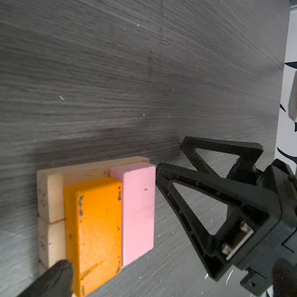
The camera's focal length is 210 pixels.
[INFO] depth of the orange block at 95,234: 117 mm
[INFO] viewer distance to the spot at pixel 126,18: 152 mm
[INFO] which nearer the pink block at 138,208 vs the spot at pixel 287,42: The pink block at 138,208
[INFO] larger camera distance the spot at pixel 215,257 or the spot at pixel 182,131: The spot at pixel 182,131
